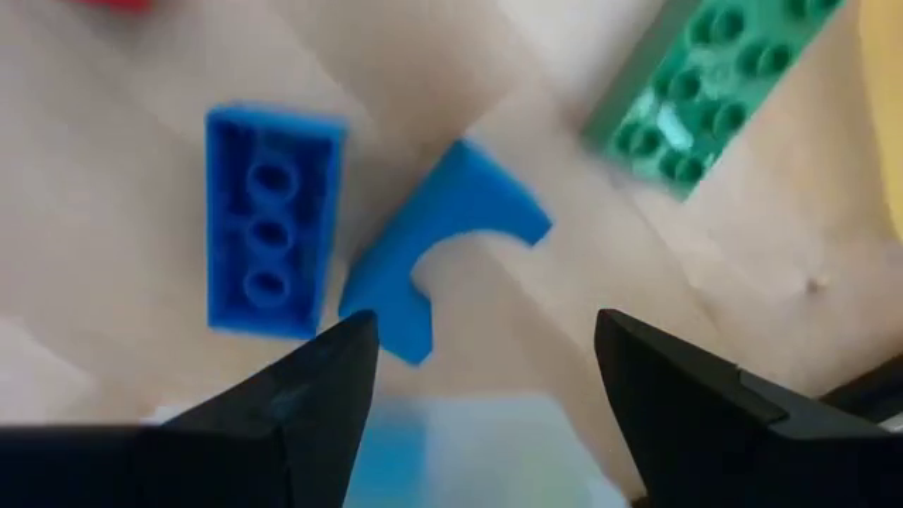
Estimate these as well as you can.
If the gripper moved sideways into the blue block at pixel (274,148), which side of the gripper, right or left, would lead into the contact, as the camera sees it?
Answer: left
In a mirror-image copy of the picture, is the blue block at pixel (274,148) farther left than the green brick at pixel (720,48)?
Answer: no
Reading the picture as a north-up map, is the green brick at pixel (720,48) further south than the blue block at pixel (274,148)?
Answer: no
